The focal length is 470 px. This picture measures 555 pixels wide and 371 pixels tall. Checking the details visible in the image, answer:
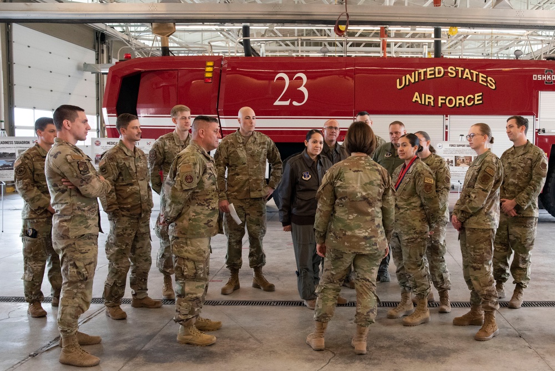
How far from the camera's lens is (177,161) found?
361cm

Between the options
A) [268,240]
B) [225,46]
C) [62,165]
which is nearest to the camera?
[62,165]

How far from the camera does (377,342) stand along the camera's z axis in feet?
12.1

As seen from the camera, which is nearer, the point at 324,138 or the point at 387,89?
the point at 324,138

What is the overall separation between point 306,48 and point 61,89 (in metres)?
9.00

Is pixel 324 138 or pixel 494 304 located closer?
pixel 494 304

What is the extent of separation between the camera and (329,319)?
3.47 m

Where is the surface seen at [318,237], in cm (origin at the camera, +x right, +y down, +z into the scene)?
(31, 39, 353)

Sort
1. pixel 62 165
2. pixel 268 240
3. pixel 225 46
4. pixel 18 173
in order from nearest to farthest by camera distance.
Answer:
pixel 62 165
pixel 18 173
pixel 268 240
pixel 225 46

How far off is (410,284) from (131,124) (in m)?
2.88

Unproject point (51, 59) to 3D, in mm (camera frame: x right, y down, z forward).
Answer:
(-7909, -4407, 16562)

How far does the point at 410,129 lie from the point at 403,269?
4244mm

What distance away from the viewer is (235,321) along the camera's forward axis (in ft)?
13.6

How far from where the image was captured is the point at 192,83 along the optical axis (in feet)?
26.2

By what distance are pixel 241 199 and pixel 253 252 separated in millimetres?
597

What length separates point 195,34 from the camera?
19.5 metres

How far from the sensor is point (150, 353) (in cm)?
348

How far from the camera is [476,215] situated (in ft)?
12.9

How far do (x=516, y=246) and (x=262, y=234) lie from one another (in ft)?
8.20

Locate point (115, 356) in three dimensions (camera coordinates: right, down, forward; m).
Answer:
(-1.19, 1.25, 3.45)

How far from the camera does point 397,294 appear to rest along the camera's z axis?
4.91 meters

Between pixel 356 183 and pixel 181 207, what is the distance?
132 cm
